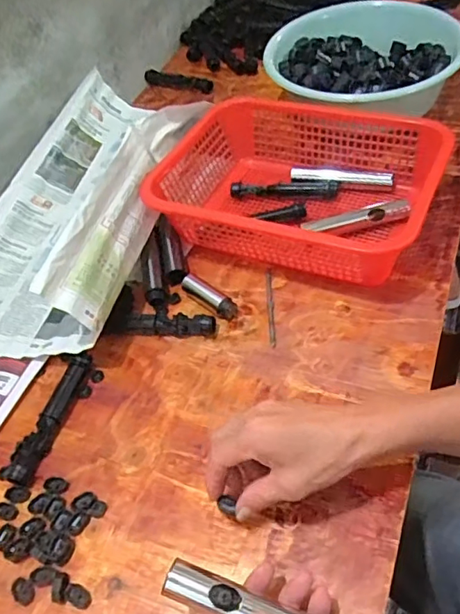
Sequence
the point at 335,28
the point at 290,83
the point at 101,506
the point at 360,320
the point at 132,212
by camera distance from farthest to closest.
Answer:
the point at 335,28
the point at 290,83
the point at 132,212
the point at 360,320
the point at 101,506

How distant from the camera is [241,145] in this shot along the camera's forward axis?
30.47 inches

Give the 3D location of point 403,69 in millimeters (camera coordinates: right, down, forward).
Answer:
(256, -350, 761)

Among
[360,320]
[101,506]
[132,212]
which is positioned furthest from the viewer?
[132,212]

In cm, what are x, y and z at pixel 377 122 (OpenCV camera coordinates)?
(19.0, -23.7, 66.4)

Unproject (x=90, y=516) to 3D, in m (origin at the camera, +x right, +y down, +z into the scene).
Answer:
(-0.123, 0.188, 0.490)

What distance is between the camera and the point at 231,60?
0.99m

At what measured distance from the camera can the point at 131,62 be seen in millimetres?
952

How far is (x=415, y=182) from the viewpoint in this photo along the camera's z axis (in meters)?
0.68

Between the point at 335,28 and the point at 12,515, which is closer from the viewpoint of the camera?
the point at 12,515

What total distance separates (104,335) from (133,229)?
0.415 ft

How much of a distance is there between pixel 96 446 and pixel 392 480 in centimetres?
28.7

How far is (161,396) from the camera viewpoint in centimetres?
56.0

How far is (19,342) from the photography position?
0.63m

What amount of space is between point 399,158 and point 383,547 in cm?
47.7

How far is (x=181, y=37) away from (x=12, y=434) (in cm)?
85.0

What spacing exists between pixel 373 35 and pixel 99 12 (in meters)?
0.44

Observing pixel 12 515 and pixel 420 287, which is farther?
pixel 420 287

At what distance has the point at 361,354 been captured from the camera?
0.55 m

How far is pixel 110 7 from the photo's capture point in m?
0.89

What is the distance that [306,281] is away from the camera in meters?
0.62

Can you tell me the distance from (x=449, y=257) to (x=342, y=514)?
12.93 inches

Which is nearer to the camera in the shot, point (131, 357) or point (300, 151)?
point (131, 357)
